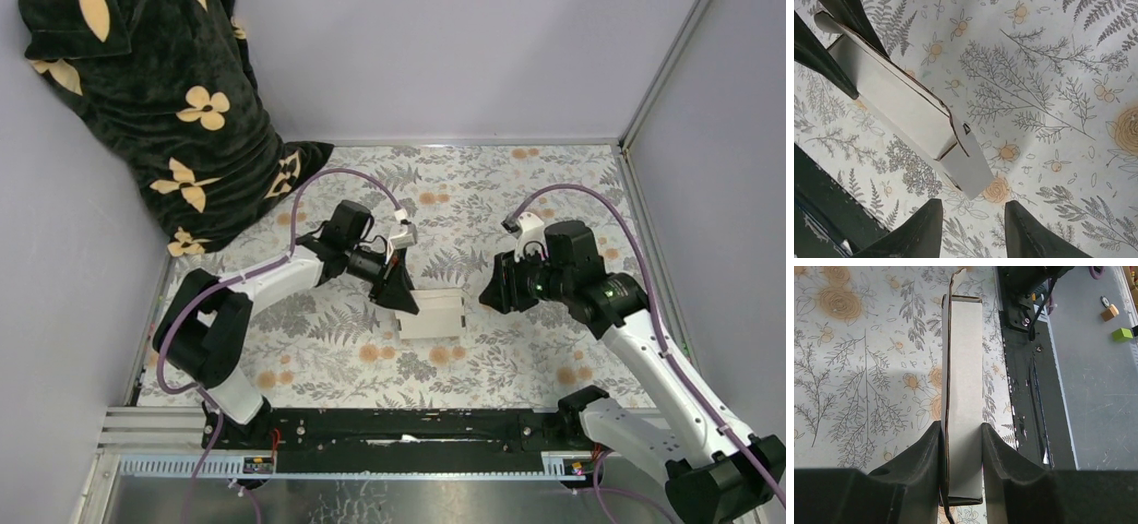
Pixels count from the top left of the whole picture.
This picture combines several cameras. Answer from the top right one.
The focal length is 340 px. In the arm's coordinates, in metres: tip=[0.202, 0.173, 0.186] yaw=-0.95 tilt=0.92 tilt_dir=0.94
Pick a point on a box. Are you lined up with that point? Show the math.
Box: pixel (906, 108)
Where the gripper would land if lowered vertically: (1049, 178)
Error right in the image ≈ -0.059 m
Error up in the image ≈ 0.050 m
Image right, in the arm's axes = (cos(yaw), sin(yaw)) = (cos(-0.95), sin(-0.95)) = (0.582, -0.813)
Image up, in the arm's axes = (-sin(yaw), cos(yaw)) = (0.813, 0.582)
Move = error right × image right + error up × image up = -0.059 × (0.582, -0.813) + 0.050 × (0.813, 0.582) = (0.006, 0.077) m
Goal = tip + move = (0.202, 0.173) + (0.006, 0.077) = (0.208, 0.250) m
Length of the move = √(0.006² + 0.077²) = 0.077 m
Lined up (within 0.02 m)? 0.077 ≥ 0.02, so no
